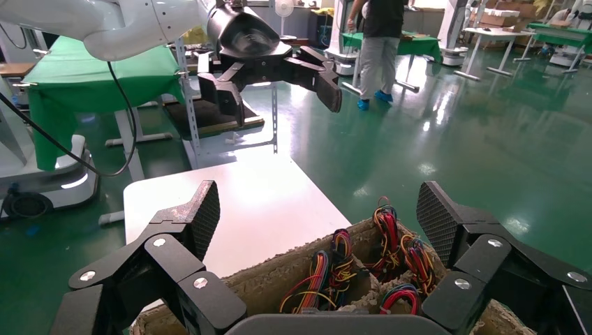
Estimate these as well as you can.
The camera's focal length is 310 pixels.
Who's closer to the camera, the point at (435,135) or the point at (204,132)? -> The point at (204,132).
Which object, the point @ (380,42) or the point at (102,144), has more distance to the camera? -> The point @ (380,42).
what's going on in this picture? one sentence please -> a robot gripper is held over a rough brown box of bundled colourful wires by a white table, with another robot arm and green-covered tables in a workshop behind.
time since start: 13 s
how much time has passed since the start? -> 13 seconds have passed since the start.
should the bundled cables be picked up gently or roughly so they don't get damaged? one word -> gently
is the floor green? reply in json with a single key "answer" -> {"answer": "yes"}
